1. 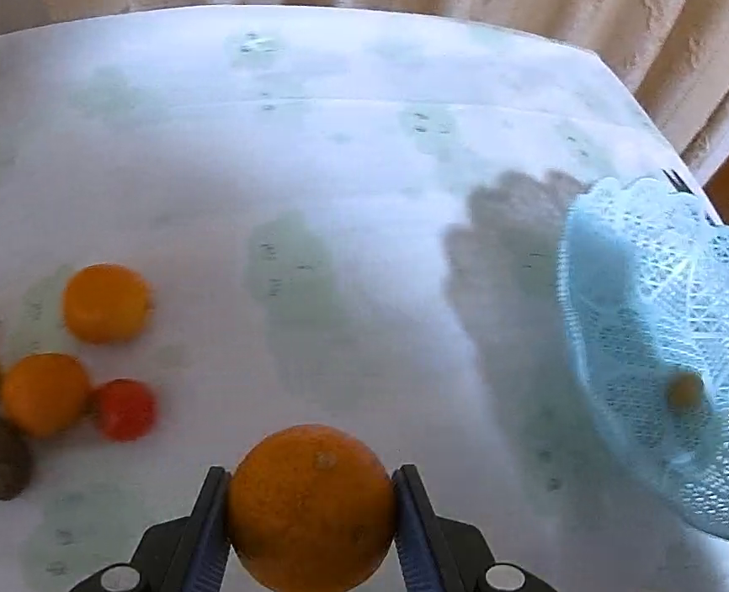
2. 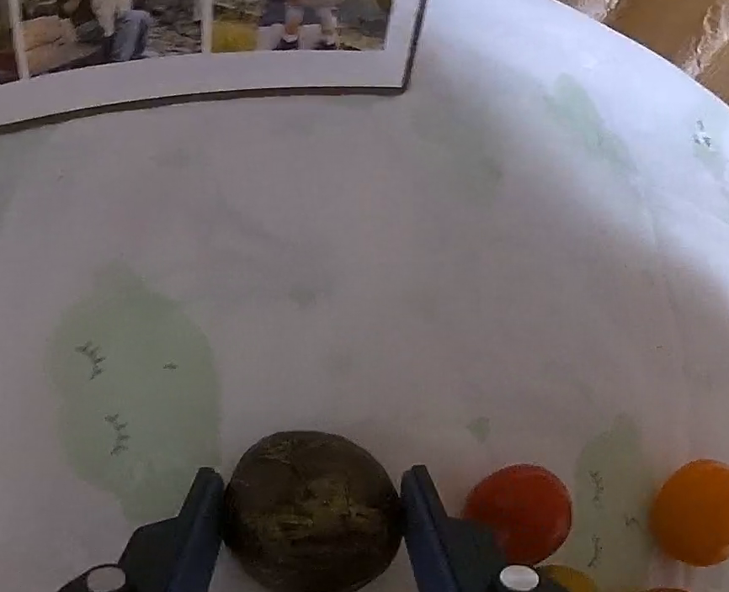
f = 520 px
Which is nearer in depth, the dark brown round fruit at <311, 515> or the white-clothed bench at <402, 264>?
the dark brown round fruit
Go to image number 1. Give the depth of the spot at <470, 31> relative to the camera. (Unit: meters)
0.437 metres
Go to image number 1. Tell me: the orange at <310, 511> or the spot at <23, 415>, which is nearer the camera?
the orange at <310, 511>
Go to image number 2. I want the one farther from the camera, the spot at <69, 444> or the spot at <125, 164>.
the spot at <125, 164>
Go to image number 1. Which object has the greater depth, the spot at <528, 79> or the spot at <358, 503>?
the spot at <528, 79>
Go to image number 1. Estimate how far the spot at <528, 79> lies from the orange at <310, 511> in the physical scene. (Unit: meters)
0.438 metres
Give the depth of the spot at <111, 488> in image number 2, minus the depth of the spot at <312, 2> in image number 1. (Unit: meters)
-0.471 metres
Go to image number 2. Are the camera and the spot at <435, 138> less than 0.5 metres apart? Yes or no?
yes
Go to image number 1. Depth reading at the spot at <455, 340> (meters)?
0.259 metres
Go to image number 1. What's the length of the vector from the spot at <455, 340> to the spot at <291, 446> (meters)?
0.168 metres
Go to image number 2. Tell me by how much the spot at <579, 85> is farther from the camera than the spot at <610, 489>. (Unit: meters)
0.104 metres
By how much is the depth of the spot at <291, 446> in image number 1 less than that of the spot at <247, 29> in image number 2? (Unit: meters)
0.061 metres
